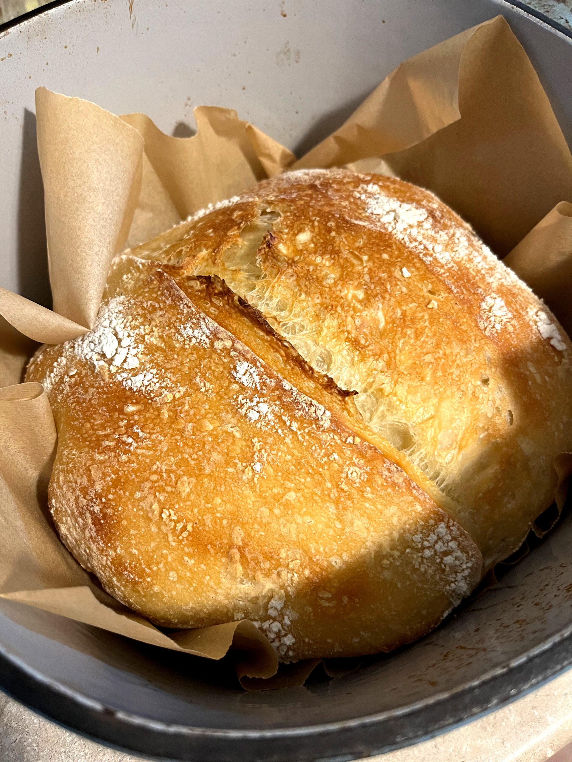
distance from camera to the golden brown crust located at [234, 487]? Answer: 317 millimeters
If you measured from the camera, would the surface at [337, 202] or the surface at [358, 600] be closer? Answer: The surface at [358, 600]
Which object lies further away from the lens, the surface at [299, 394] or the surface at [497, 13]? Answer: The surface at [497, 13]
